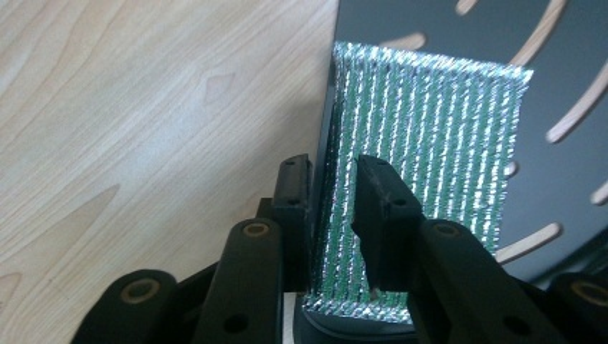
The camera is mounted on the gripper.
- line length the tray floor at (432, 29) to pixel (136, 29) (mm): 150
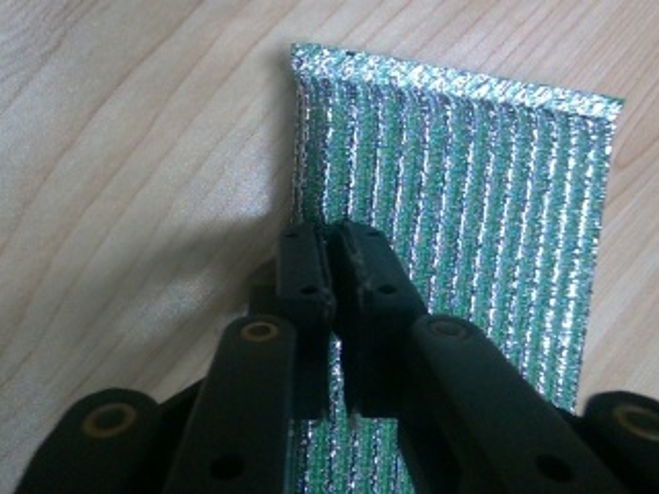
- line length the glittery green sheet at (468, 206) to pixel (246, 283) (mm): 61
